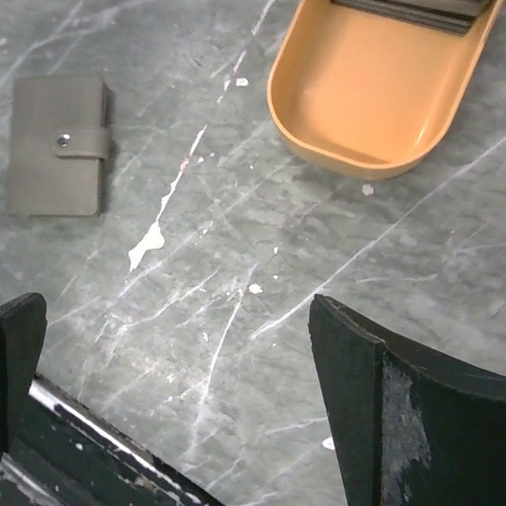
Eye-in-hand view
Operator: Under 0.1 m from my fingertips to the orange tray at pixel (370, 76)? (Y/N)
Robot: N
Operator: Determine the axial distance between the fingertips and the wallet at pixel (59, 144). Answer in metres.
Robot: Approximately 0.201 m
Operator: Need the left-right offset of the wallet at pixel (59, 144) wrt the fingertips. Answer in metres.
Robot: 0.096 m to the left
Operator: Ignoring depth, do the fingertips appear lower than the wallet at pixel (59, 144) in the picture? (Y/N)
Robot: Y
